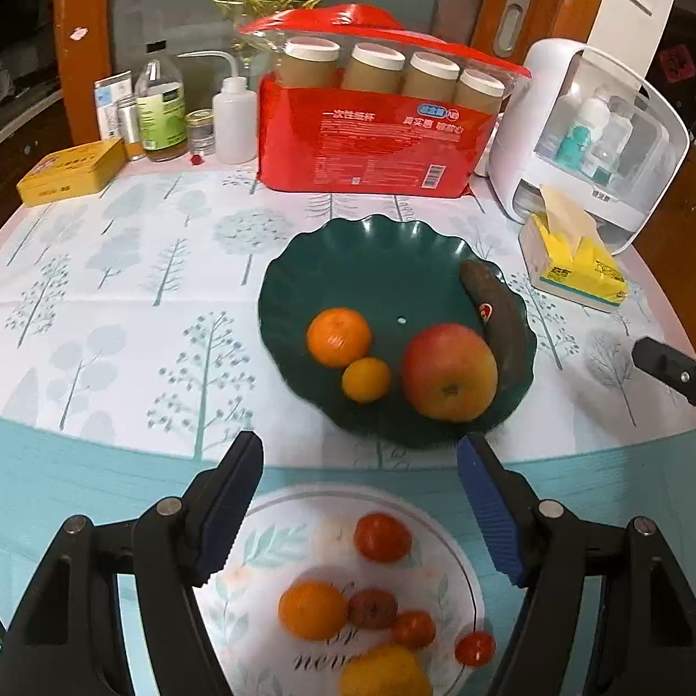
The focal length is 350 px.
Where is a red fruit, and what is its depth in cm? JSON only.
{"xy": [381, 539], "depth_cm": 18.5}
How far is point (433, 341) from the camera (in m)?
0.23
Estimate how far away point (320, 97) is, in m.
0.28
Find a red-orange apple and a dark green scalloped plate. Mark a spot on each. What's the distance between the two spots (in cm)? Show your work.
Red-orange apple: at (447, 362), depth: about 22.0 cm
Dark green scalloped plate: at (387, 270), depth: about 33.8 cm
Gap in the image plane: about 9.0 cm
Depth gap = 33.8 - 22.0 = 11.8 cm
Straight-line distance = sqrt(gap in the image plane^2 + depth gap^2) = sqrt(9.0^2 + 11.8^2) = 14.8 cm
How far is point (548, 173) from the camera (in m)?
0.35
